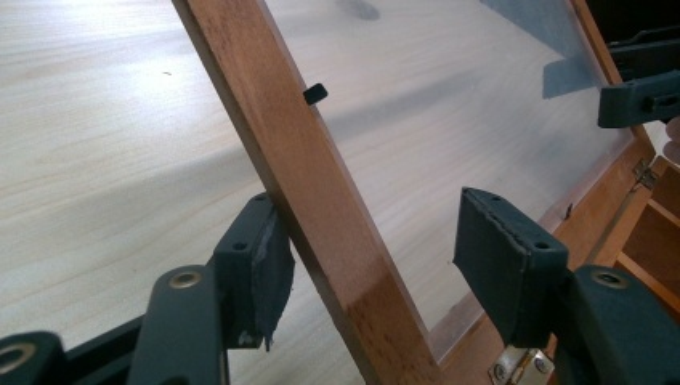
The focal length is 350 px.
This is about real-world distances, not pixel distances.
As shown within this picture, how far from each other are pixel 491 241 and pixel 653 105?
0.566 feet

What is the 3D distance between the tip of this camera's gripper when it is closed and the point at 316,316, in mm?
64

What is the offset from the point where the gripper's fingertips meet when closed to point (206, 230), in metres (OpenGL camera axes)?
(-0.072, -0.011, -0.047)

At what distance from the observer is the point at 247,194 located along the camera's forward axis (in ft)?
0.586

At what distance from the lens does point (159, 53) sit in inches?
8.95

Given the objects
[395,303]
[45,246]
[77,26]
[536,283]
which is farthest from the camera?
[77,26]

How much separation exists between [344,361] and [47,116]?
0.610 ft

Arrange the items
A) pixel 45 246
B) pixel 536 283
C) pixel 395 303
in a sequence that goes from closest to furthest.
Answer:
pixel 536 283 < pixel 395 303 < pixel 45 246

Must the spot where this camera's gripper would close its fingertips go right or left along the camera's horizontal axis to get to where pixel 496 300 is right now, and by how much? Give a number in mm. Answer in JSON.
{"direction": "right", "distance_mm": 25}

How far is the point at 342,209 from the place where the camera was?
0.086 metres

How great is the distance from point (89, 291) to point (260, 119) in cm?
10.7

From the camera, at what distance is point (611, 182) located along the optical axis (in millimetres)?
189

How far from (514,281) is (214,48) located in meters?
0.082

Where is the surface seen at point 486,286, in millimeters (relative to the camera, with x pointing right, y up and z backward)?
(35, -22, -82)

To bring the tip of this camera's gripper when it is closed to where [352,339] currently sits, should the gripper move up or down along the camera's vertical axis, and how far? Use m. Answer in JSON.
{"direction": "down", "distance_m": 0.028}

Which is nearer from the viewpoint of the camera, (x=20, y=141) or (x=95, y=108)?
(x=20, y=141)

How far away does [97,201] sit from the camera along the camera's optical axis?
0.503ft

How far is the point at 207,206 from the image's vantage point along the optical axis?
0.551 ft

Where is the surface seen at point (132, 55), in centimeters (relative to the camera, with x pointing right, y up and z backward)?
(-13.1, 8.7, -21.9)

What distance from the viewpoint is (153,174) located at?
170 millimetres

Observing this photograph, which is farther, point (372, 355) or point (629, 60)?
point (629, 60)

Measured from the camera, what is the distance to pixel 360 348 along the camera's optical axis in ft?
0.269

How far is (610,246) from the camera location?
0.160 meters

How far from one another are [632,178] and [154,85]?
285mm

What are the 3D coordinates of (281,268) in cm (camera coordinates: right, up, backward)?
(-1.4, -1.9, -8.4)

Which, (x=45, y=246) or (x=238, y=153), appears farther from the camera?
(x=238, y=153)

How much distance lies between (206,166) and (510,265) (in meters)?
0.156
